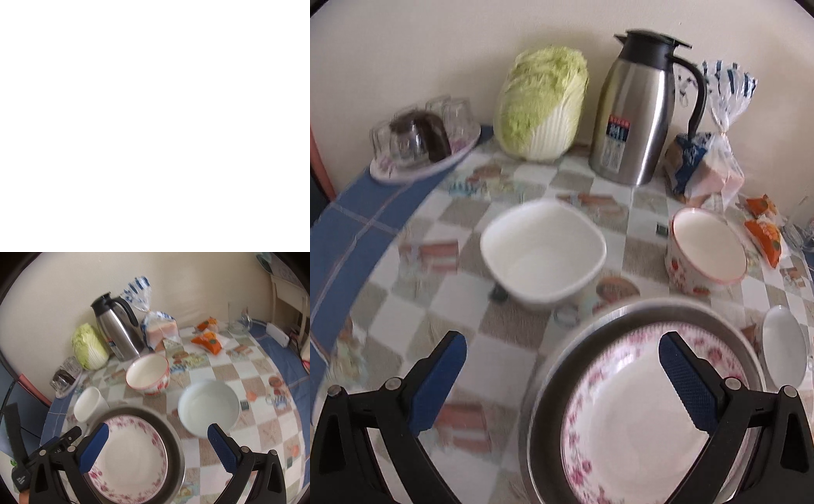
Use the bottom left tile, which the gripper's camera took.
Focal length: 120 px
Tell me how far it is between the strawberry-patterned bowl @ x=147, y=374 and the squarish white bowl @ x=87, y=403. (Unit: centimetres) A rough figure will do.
approx. 22 cm
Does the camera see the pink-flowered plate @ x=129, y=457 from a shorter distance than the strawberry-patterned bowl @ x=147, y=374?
yes
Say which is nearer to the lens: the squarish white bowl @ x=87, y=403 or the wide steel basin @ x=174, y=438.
the wide steel basin
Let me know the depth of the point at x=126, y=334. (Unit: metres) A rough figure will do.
approx. 0.38 m
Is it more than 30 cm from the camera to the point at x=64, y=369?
yes
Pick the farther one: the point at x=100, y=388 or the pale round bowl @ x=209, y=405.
the point at x=100, y=388
